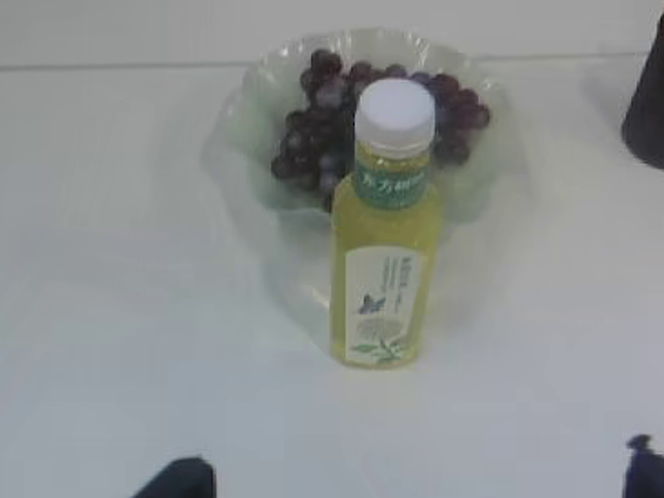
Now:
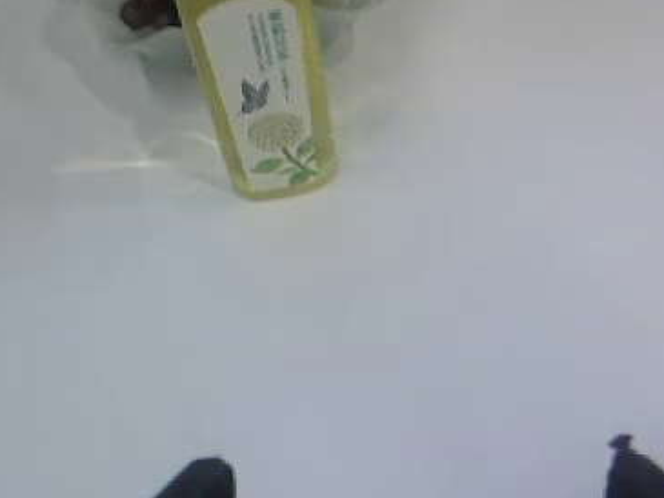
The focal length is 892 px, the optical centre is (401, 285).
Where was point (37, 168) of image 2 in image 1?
[176, 286]
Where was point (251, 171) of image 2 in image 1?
[351, 348]
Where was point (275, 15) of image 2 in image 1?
[407, 259]
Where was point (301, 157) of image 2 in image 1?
[392, 347]
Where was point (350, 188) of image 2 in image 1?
[426, 372]
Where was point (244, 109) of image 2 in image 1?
[360, 311]
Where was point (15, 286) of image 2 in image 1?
[142, 396]
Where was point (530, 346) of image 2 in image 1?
out of view
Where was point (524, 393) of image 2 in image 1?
out of view
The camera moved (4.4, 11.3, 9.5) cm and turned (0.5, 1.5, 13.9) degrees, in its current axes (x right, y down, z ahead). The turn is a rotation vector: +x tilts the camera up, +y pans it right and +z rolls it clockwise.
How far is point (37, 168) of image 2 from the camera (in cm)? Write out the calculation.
Match in image 1: (176, 286)
Lens distortion: small
Corrected for the turn = (176, 286) rotated by (-0.5, -1.5, -13.9) degrees = (159, 351)
Shift in y = 351 - 168 = 183 px
Pixels from centre = 351 - 285 = 66 px
Depth = (focal length × move down - pixels from centre × move ahead) / shift = (892 × 11.3 - 66 × 9.5) / 183 = (10079.6 - 627) / 183 = 9452.6 / 183 = 51.7 cm
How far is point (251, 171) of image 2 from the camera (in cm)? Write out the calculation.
Match in image 1: (351, 348)
Lens distortion: small
Corrected for the turn = (351, 348) rotated by (-0.5, -1.5, -13.9) degrees = (345, 369)
Shift in y = 369 - 171 = 198 px
Pixels from centre = 369 - 285 = 84 px
Depth = (focal length × move down - pixels from centre × move ahead) / shift = (892 × 11.3 - 84 × 9.5) / 198 = (10079.6 - 798) / 198 = 9281.6 / 198 = 46.9 cm
